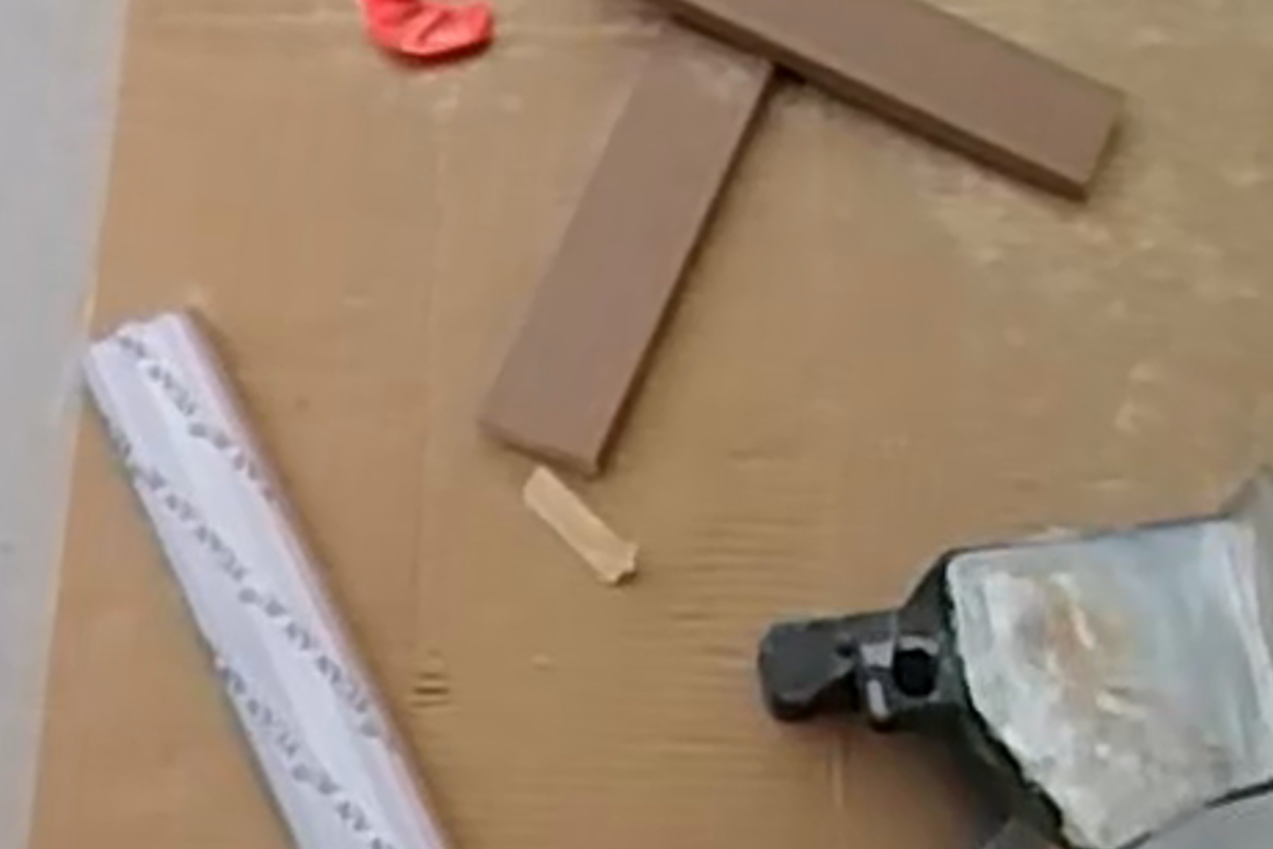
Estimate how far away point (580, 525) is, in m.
0.73
